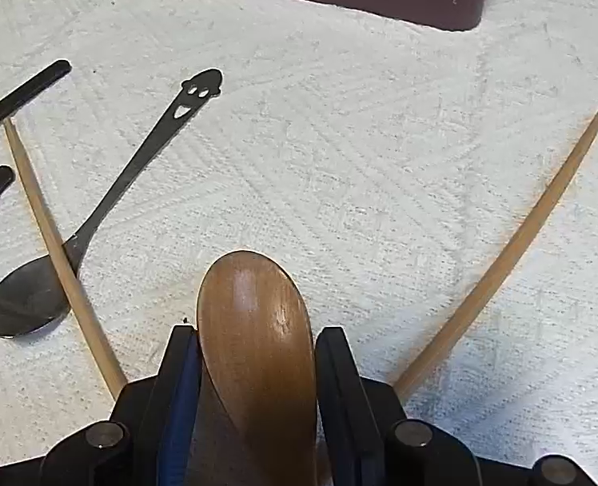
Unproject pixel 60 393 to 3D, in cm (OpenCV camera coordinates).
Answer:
(-7.0, 4.6, 12.9)

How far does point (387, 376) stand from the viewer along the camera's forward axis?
12.8cm

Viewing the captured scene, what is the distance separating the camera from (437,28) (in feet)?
0.683

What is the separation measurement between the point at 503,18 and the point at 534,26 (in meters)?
0.017

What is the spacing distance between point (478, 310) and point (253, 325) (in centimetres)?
6.5

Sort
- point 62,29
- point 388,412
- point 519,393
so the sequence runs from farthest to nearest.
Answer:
point 62,29, point 519,393, point 388,412

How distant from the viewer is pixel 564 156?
16.4 cm

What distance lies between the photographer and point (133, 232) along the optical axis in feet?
0.519

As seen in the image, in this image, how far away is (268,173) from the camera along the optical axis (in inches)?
6.59

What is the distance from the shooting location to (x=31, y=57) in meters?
0.220

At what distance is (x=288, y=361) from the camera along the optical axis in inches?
4.67

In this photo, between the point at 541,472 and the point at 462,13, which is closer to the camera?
the point at 541,472

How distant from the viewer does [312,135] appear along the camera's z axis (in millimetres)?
176

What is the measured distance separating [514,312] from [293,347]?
0.067 meters

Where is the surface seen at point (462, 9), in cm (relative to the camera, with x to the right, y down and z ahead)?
(7.6, -10.4, 19.7)

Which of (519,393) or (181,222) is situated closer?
(519,393)

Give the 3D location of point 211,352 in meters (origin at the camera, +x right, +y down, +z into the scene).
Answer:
(-0.022, 0.028, 0.123)

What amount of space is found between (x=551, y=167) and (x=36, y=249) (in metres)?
0.188

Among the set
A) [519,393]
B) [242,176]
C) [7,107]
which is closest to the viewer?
[519,393]

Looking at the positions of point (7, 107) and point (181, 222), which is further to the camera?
point (7, 107)

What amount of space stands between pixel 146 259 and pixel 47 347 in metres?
0.043

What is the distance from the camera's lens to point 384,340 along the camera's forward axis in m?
0.134

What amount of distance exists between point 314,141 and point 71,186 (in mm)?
93
